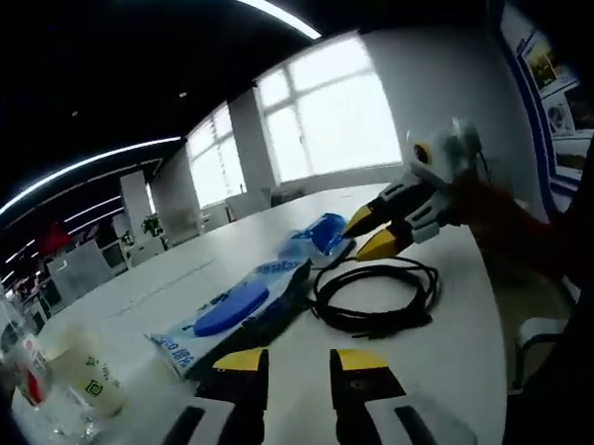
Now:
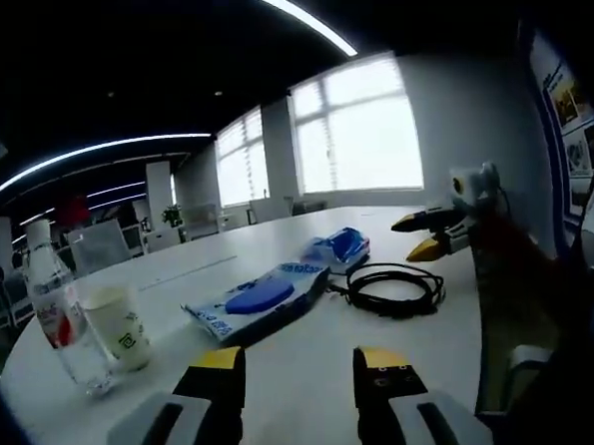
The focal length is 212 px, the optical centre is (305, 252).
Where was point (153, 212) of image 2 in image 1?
[133, 224]
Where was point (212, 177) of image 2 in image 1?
[186, 179]
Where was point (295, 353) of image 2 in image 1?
[277, 385]
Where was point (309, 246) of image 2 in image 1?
[288, 241]
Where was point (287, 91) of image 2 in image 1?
[252, 82]
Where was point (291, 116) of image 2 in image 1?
[259, 107]
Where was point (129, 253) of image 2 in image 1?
[111, 273]
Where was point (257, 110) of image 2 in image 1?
[224, 106]
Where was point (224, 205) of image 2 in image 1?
[202, 206]
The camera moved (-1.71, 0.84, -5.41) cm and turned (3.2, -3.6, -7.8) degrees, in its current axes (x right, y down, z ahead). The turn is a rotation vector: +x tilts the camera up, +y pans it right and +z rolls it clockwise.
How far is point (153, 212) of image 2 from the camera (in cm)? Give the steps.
In image 1: (133, 224)
Lens distortion: too large to triangulate
Depth by eye ≈ 441.0 cm
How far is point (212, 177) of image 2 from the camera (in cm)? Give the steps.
In image 1: (186, 179)
Lens distortion: too large to triangulate
Depth by eye ≈ 461.7 cm
